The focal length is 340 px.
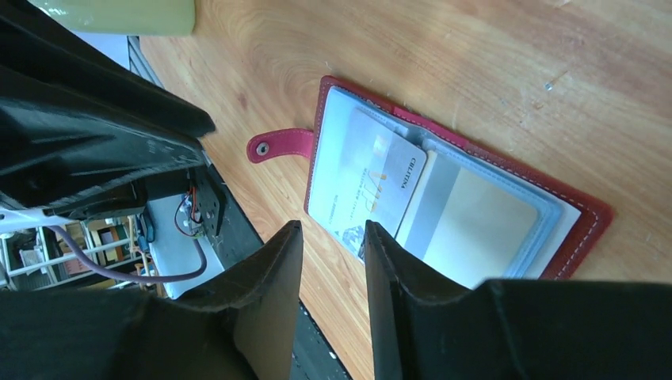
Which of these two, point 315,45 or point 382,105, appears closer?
point 382,105

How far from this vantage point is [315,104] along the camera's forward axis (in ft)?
0.753

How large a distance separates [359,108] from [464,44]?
0.061 meters

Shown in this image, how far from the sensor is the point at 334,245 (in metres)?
0.249

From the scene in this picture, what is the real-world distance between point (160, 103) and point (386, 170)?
0.366ft

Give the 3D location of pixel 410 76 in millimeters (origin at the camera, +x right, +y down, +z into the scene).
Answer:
(38, -55, 166)

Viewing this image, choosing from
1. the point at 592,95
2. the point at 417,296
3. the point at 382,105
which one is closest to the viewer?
the point at 417,296

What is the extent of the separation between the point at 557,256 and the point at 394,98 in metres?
0.103

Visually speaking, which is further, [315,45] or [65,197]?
[315,45]

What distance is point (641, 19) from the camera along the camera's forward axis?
10.0 centimetres

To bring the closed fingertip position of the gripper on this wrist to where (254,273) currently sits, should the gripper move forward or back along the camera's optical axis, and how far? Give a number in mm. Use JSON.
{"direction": "back", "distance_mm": 62}

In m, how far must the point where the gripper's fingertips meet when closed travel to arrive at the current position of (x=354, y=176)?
0.058

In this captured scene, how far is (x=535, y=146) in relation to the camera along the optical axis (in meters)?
0.130

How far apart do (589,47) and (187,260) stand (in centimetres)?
63.0

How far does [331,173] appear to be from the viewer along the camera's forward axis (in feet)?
0.708

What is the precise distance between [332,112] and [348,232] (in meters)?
0.076

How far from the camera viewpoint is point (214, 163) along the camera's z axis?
40.2cm

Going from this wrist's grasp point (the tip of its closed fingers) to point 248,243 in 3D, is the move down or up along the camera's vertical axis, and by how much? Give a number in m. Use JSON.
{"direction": "down", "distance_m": 0.042}

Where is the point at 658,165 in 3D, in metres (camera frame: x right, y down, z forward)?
(0.101, -0.007, 0.104)

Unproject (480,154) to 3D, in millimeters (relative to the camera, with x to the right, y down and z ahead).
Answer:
(63, -14, 145)

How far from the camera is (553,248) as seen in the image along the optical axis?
0.127m

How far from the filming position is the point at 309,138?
0.240 metres

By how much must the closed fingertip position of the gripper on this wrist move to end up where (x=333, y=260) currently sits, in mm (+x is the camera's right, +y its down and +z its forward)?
(6, 36, 106)

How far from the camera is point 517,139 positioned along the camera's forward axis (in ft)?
0.441

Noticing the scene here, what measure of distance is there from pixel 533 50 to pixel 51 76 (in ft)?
0.611

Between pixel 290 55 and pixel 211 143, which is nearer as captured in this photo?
pixel 290 55

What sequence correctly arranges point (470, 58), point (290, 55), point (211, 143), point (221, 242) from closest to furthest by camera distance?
point (470, 58), point (290, 55), point (211, 143), point (221, 242)
